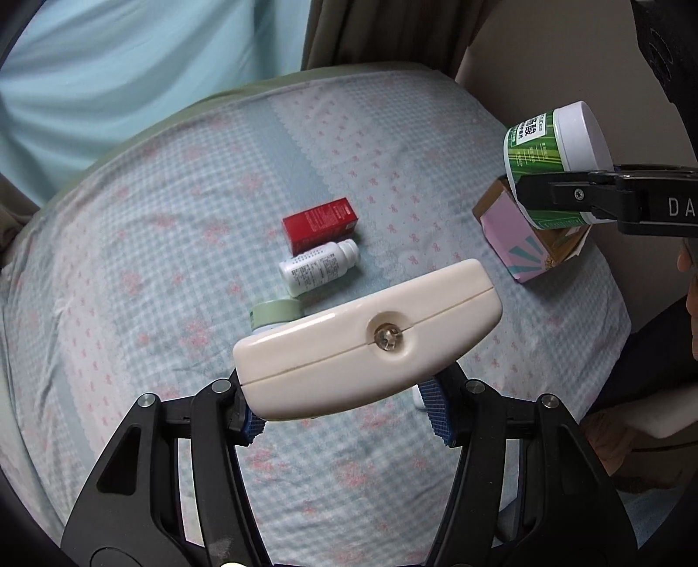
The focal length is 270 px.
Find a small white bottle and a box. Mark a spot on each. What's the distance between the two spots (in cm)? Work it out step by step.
Small white bottle: at (326, 262), depth ≈ 34.4 cm
Box: at (529, 251), depth ≈ 36.7 cm
Offset across the image ≈ 32.2 cm
Depth offset = 36.7 - 34.4 = 2.3 cm
Distance = sqrt(offset across the image^2 + depth offset^2) = sqrt(32.2^2 + 2.3^2) = 32.3 cm
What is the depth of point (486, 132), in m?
0.57
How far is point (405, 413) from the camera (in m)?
0.32
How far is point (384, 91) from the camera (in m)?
0.57
